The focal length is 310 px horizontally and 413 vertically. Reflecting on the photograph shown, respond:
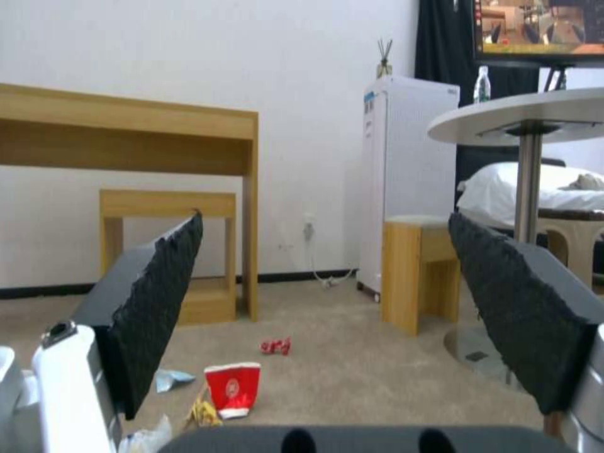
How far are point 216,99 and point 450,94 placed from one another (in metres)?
1.526

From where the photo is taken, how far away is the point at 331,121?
2.308 meters

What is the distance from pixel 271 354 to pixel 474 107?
1014mm

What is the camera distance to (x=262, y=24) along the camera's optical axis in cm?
211.1

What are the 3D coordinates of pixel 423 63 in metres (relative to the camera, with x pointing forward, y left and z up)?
(2.506, -1.008, 1.029)

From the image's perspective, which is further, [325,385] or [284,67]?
[284,67]

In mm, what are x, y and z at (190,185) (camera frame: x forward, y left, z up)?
(2011, 754, 212)

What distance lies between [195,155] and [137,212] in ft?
1.486

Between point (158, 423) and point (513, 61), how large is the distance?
4.422ft

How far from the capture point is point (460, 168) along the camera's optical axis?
270.3 cm

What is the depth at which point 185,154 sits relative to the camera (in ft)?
5.511

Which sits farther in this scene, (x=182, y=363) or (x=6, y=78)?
(x=6, y=78)

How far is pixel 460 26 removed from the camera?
2594 millimetres

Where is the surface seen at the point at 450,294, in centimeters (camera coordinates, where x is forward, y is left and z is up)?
(158.2, -77.4, -26.3)

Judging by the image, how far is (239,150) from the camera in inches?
69.58

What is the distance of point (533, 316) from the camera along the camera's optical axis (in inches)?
3.48

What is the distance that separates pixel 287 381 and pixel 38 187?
5.690 ft

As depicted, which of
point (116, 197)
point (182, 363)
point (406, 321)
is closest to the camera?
point (182, 363)

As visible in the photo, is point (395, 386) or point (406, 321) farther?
point (406, 321)

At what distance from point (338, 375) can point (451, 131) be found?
893 mm

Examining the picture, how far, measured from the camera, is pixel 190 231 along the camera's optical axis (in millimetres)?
102

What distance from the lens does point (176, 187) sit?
197.9 centimetres

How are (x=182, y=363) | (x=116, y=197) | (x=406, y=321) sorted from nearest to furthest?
(x=182, y=363) → (x=116, y=197) → (x=406, y=321)
